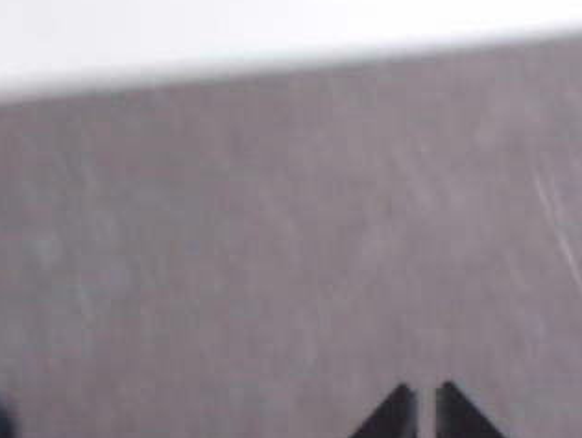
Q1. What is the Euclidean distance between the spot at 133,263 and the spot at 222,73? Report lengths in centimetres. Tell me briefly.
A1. Straight-line distance, the spot at 133,263 to the spot at 222,73: 29.9 cm.

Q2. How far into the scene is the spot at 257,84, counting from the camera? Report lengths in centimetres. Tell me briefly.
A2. Measured from the camera, the spot at 257,84 is 68.7 cm away.

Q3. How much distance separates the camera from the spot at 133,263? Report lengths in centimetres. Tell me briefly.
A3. From the viewpoint of this photo, the spot at 133,263 is 45.7 cm away.

